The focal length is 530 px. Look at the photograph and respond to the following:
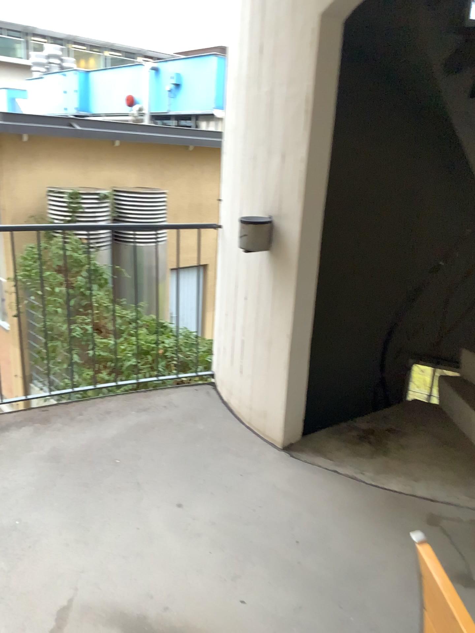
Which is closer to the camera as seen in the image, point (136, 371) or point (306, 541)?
point (306, 541)

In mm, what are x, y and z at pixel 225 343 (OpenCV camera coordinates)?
(-66, 199, 3057)

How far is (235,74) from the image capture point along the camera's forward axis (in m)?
2.72

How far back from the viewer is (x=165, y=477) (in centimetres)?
240

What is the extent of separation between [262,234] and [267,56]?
0.80 metres

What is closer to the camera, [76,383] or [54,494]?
[54,494]

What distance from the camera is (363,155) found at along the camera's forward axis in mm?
4562

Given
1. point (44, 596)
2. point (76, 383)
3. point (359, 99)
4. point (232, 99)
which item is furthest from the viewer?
point (359, 99)

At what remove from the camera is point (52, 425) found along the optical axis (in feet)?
9.11

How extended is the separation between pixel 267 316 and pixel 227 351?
0.51 meters

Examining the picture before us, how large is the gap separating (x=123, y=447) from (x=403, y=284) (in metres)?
3.21

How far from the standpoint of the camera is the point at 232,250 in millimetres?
2898

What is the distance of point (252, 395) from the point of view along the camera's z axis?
282 centimetres

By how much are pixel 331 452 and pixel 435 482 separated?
1.67 feet

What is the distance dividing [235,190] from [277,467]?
4.71 ft

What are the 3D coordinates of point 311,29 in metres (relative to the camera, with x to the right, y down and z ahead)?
(0.31, -1.14, 2.14)

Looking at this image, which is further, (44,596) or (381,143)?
(381,143)

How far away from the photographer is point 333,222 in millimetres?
4707

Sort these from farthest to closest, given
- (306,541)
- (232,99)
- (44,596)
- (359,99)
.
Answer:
(359,99)
(232,99)
(306,541)
(44,596)

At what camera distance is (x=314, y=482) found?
2.46 m

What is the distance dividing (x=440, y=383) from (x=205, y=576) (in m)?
2.02

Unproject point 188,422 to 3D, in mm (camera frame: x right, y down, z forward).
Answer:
(-267, 623, 2889)

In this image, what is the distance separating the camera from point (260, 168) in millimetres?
2523
